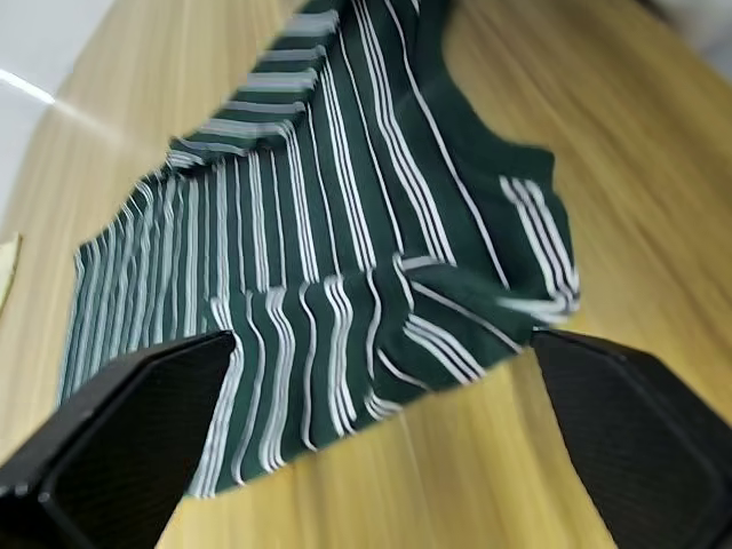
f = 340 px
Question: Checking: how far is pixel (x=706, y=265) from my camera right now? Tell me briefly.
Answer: The range from the camera to pixel (x=706, y=265) is 0.098 metres.

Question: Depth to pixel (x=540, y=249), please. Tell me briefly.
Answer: The depth of pixel (x=540, y=249) is 0.119 metres.

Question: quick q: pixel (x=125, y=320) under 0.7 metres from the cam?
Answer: Yes.

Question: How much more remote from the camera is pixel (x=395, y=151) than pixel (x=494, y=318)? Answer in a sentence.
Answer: The distance from the camera to pixel (x=395, y=151) exceeds that to pixel (x=494, y=318) by 0.045 metres.

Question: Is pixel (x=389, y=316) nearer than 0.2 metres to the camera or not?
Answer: Yes.

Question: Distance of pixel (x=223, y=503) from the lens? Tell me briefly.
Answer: The depth at pixel (x=223, y=503) is 0.175 metres.

